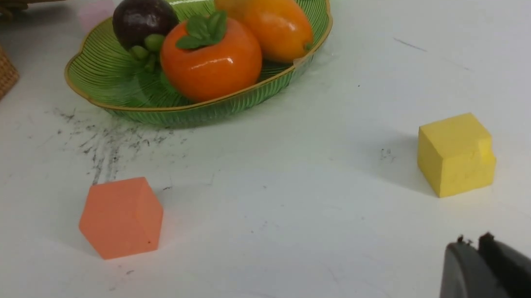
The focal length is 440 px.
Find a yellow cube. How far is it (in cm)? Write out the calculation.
Position in the image: (455, 153)
Opposite edges: (418, 165), (492, 145)
Size in pixels = sqrt((492 - 418)^2 + (165 - 145)^2) = 77 px
True size ≈ 4.9 cm
Distance = focal length * true size / size in pixels = 440 * 4.9 / 77 = 28.0 cm
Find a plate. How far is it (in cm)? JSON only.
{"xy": [125, 89], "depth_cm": 41.4}
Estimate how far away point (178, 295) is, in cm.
25.7
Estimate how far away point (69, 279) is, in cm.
27.7
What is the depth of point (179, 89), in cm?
34.3
